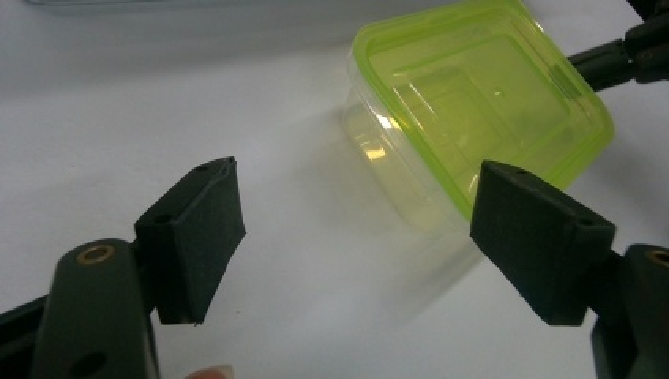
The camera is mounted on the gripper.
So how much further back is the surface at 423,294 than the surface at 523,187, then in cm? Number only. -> 8.0
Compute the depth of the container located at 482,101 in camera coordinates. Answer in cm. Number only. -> 18.3
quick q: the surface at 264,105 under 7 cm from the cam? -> no
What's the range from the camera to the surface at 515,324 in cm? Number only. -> 18.1
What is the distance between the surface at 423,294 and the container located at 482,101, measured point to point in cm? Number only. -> 10.6
